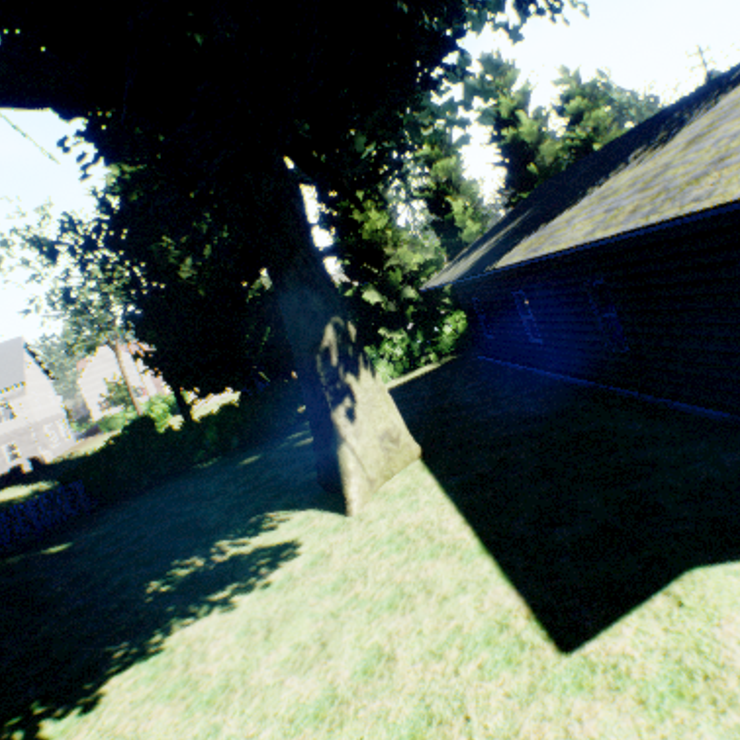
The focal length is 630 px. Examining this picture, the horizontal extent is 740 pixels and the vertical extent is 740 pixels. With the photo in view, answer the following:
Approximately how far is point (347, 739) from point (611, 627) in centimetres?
286

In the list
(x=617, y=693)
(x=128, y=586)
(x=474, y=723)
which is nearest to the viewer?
(x=617, y=693)

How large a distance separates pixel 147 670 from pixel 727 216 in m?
10.5

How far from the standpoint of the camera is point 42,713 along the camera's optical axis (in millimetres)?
9937

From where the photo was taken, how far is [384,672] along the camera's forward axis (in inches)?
287

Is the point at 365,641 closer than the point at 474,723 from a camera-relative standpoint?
No

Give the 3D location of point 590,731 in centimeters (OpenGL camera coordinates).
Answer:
(183, -296, -527)

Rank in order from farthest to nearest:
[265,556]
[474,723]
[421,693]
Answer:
[265,556] > [421,693] > [474,723]

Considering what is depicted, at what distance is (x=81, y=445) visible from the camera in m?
60.3

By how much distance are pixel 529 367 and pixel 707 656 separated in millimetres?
14200

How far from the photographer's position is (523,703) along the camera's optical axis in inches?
232

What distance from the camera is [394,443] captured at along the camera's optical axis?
1460 centimetres

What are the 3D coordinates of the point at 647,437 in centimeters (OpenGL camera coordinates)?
(483, -115, -1071)

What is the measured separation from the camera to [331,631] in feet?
28.6

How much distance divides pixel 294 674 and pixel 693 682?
4693mm

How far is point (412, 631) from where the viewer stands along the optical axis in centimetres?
788

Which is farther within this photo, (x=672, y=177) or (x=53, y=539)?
(x=53, y=539)

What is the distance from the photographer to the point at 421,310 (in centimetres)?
2943

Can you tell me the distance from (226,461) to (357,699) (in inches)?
771

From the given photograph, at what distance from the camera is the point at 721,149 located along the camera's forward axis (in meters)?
7.80

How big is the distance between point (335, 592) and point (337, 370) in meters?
5.44

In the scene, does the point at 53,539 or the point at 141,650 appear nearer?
the point at 141,650

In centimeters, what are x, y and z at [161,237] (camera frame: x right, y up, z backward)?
(-1106, 715, -3380)
